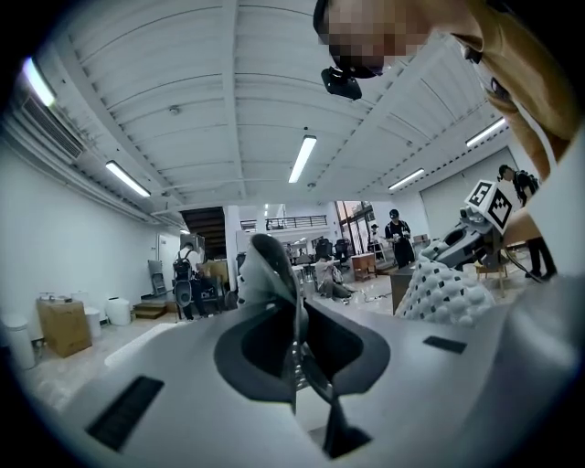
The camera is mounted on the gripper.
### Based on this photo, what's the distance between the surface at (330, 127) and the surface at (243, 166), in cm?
about 168.3 cm

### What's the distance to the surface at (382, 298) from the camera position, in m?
about 2.145 m

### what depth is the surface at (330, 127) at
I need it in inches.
about 69.5 in

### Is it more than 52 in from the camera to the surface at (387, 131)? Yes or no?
yes

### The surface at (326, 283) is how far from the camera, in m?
about 2.575 m

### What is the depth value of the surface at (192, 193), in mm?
about 2819 mm

